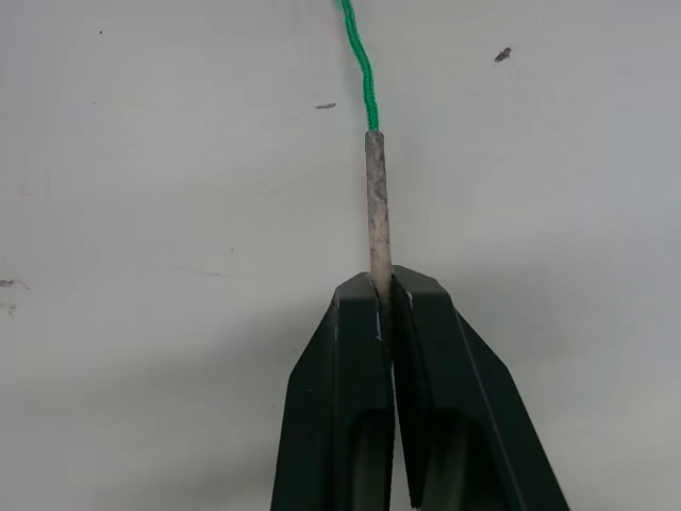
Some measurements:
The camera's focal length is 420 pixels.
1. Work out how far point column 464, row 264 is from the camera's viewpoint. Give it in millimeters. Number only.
103
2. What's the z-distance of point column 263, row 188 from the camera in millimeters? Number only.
107
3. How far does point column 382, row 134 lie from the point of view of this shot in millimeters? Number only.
102
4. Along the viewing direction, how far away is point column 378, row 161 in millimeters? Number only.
99
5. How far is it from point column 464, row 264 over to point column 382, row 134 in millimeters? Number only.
38
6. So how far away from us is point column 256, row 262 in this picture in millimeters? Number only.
104
